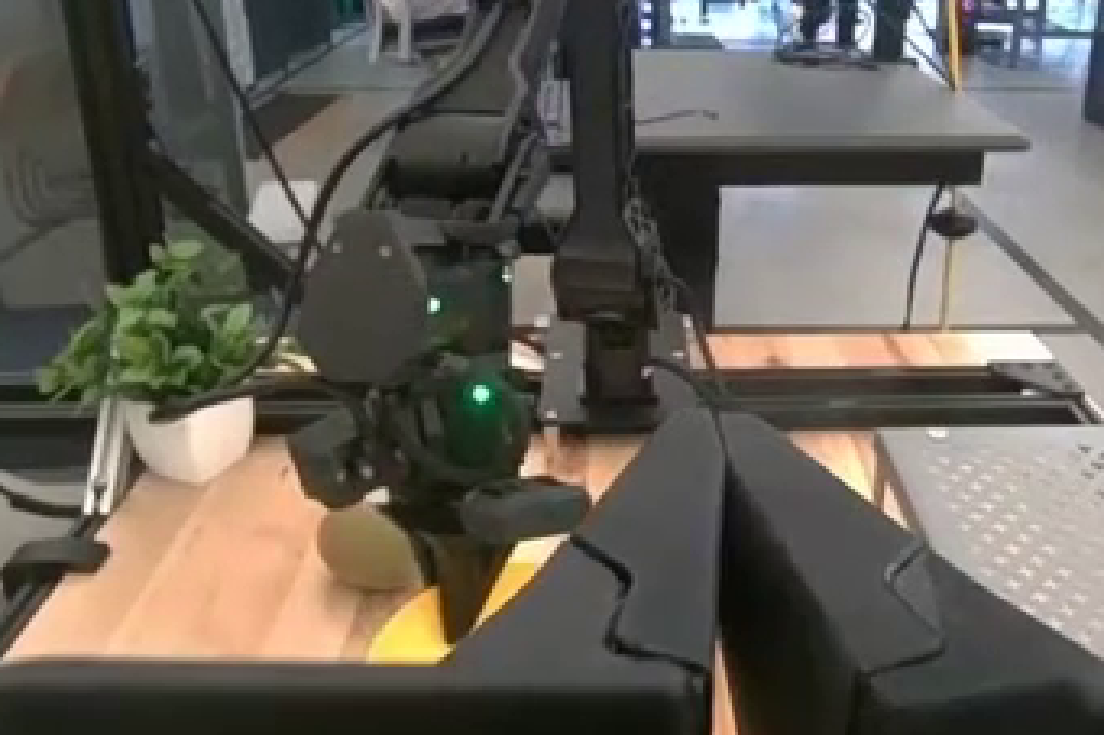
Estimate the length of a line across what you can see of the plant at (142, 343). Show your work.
Actual size ≈ 8.5 cm
Edges: (106, 301), (186, 394)
Size in pixels = sqrt((186 - 106)^2 + (394 - 301)^2) = 123 px
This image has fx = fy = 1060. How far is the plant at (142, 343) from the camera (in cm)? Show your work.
Depth = focal length * actual size / size in pixels = 1060 * 8.5 / 123 = 73.3 cm
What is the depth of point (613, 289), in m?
0.796
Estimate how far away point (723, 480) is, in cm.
8.8
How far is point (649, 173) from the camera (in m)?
1.180
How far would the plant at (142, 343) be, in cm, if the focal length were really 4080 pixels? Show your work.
Depth = focal length * actual size / size in pixels = 4080 * 8.5 / 123 = 282.0 cm
